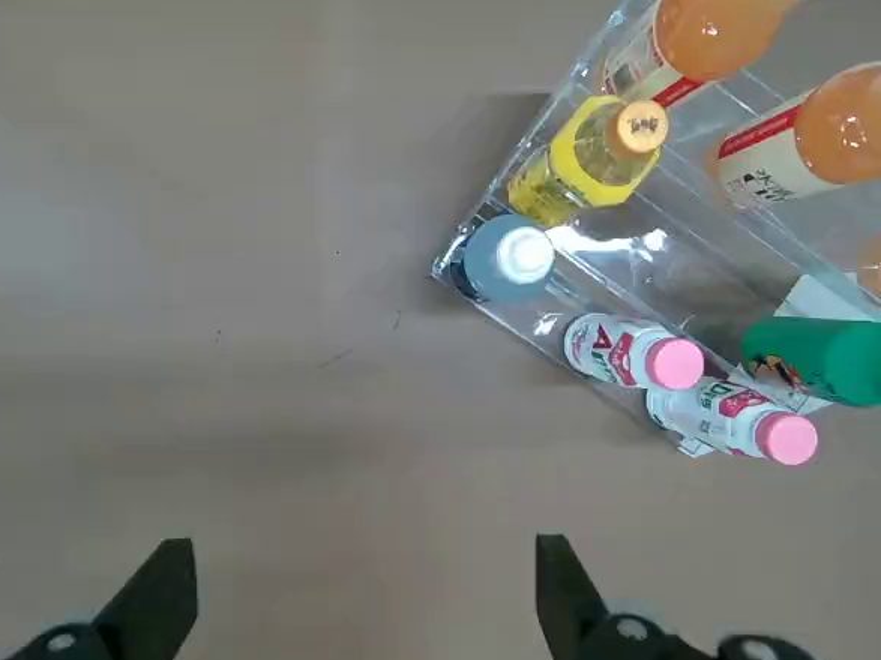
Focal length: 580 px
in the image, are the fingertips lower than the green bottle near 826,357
Yes.
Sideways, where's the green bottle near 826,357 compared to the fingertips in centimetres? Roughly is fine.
Roughly 33 cm right for the green bottle near 826,357.
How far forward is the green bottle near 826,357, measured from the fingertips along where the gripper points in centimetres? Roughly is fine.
About 28 cm, forward only.
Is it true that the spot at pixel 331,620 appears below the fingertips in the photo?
Yes.
